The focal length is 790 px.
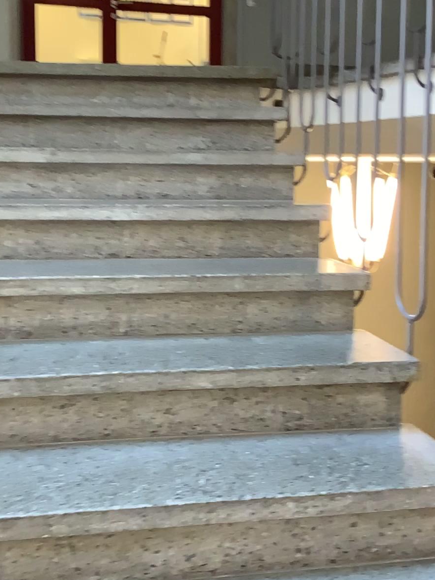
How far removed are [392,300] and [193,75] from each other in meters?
1.55

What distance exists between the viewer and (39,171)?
8.17 feet

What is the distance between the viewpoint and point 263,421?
1.84m

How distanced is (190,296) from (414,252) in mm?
578

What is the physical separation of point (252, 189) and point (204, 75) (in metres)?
0.84

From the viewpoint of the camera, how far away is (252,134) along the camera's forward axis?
281 centimetres

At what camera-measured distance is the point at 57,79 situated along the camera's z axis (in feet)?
9.95

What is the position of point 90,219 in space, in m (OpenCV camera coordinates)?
(-0.37, -0.21, 2.30)

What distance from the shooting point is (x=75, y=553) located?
1.49 m

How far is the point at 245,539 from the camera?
1.55 m

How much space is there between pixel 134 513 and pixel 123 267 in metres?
0.81

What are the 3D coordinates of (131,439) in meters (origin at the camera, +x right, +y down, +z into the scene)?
(-0.19, 0.33, 1.76)

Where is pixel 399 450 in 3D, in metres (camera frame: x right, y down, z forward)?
(0.39, 0.34, 1.72)

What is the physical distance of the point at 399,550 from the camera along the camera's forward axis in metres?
1.62

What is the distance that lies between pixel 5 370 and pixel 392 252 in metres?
1.00

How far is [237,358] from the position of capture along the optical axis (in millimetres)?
1916

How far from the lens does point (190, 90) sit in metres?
3.02
